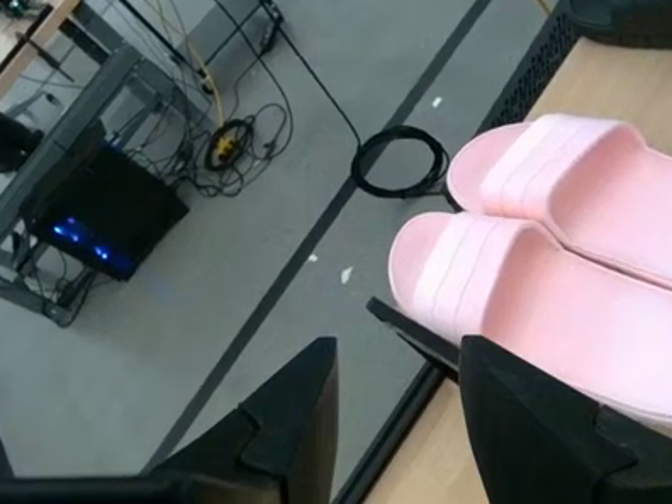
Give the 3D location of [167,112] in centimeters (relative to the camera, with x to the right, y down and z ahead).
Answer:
(-84.5, -69.7, 276.6)

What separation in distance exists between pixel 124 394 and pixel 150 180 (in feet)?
2.984

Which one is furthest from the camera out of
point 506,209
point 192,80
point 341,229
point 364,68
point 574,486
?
point 192,80

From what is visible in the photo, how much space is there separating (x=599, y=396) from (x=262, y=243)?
1.898 m

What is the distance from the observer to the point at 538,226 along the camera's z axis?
1.183 ft

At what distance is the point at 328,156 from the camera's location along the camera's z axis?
2183 mm

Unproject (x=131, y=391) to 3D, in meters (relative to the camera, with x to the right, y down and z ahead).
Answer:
(-0.811, 0.553, 2.178)

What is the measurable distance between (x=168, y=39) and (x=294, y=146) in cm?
102.1

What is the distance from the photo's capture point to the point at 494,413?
8.5 cm

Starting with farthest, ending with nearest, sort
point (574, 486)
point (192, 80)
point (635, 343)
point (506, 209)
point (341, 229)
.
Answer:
1. point (192, 80)
2. point (341, 229)
3. point (506, 209)
4. point (635, 343)
5. point (574, 486)

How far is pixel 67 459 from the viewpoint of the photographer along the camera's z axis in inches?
86.48

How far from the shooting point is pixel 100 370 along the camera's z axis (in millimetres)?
2338

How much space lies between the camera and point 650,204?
1.160ft

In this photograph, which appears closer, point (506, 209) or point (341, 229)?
point (506, 209)

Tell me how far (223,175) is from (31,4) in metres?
1.037

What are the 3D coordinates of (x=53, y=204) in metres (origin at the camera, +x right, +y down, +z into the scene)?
(-1.136, -0.191, 2.217)

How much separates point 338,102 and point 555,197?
2.042 m

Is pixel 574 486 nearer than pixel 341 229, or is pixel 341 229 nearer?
pixel 574 486

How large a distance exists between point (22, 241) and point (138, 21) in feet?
3.937

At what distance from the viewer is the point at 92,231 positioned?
2.343 m

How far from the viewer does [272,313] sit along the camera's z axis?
1.961 metres

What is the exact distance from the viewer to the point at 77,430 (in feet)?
7.378

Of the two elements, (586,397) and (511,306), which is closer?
(586,397)
